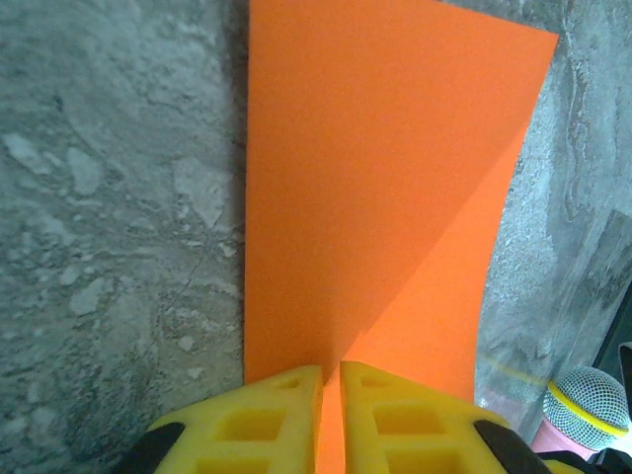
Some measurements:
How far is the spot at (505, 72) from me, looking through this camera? around 10.2 centimetres
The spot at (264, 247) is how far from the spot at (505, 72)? around 8.1 centimetres
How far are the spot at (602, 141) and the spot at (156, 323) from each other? around 20.9 centimetres
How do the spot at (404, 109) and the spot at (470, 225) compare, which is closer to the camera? the spot at (404, 109)
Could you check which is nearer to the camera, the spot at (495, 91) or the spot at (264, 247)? the spot at (264, 247)
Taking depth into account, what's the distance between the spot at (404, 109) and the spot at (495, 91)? around 3.7 centimetres
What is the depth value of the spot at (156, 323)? around 6.0 centimetres
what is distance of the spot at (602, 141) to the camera around 18.2 centimetres
